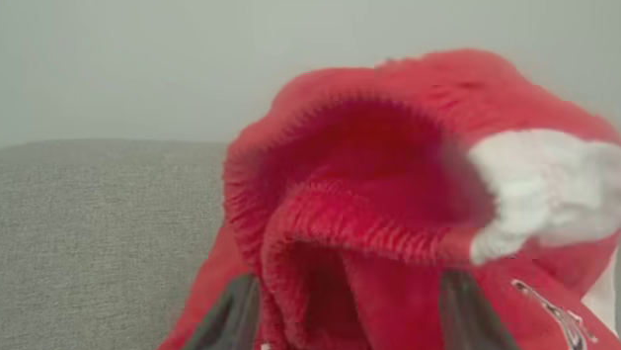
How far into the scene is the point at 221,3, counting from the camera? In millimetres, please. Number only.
450

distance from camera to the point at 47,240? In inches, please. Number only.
9.0

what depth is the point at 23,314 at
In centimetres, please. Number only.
19.4

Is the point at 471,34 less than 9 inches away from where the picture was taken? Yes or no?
no

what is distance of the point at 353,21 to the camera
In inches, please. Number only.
18.9

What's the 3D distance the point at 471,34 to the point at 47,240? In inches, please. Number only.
16.7

